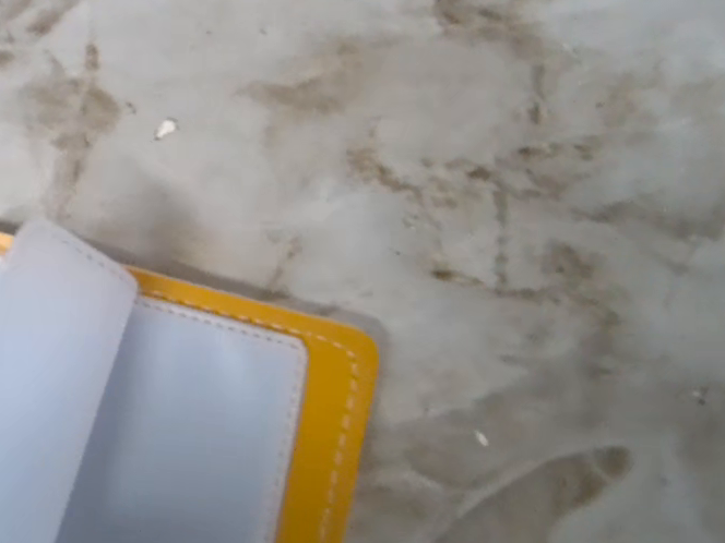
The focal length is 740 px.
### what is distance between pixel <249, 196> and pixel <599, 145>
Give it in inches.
2.6 inches.

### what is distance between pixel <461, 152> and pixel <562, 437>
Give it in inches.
2.0 inches.

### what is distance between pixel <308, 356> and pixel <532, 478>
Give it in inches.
1.8 inches.

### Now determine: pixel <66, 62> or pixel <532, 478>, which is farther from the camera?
Pixel <532, 478>.

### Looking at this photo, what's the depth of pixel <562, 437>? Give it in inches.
5.9 inches.

